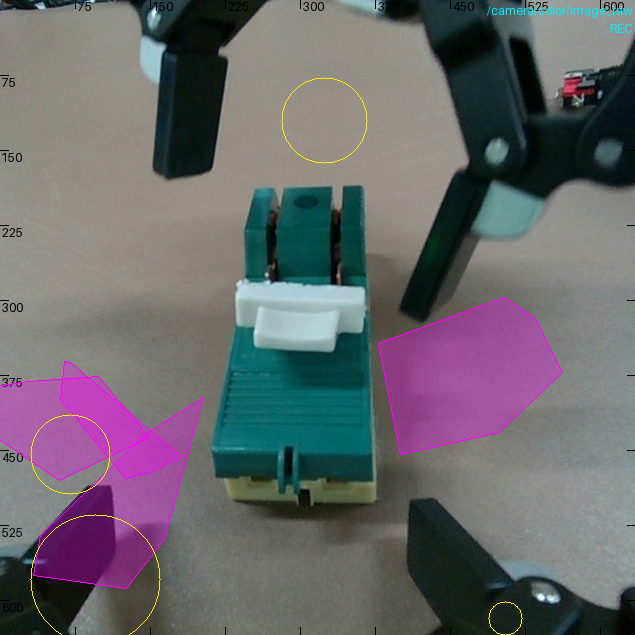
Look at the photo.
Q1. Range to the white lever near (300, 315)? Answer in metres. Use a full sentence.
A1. Measured from the camera, the white lever near (300, 315) is 0.144 m away.

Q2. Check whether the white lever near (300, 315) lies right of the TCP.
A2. yes

